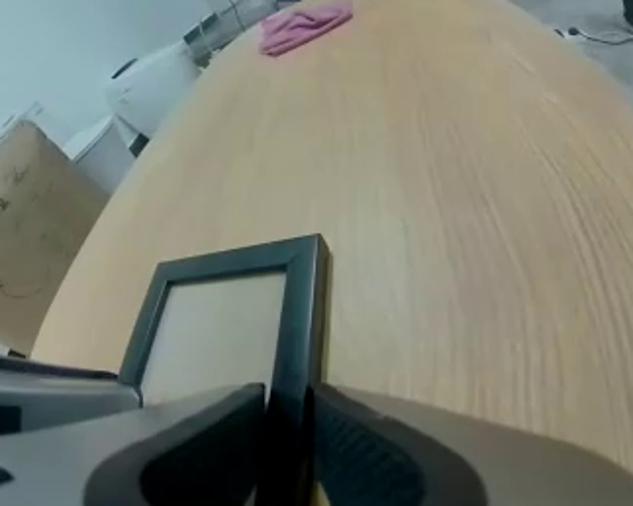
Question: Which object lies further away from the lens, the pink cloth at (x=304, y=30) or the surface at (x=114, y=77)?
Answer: surface at (x=114, y=77)

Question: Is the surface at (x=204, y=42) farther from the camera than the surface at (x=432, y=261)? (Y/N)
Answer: Y

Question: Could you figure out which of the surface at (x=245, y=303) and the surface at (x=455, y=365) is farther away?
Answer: surface at (x=245, y=303)

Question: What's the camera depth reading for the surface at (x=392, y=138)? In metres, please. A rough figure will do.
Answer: 0.18

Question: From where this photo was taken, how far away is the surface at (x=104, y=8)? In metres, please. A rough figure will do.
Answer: 1.41

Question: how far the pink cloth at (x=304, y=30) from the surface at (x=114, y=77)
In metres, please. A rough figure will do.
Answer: 1.77

